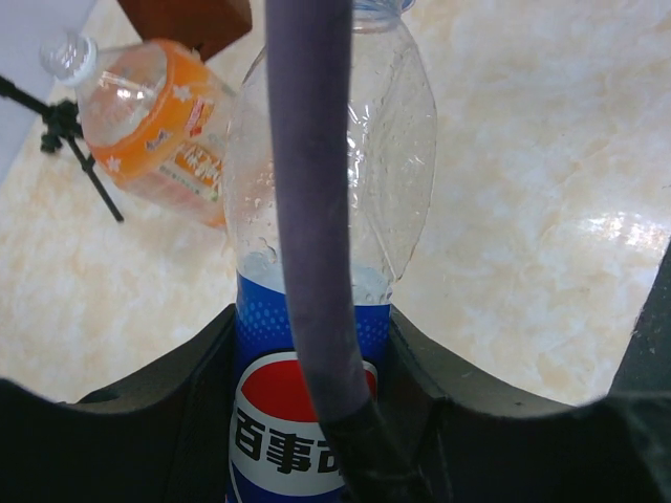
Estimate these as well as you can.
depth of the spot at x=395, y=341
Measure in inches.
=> Estimated at 4.2 inches.
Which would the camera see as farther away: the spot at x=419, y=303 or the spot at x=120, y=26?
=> The spot at x=120, y=26 is deeper.
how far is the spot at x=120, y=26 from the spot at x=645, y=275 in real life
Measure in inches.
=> Approximately 24.6 inches.
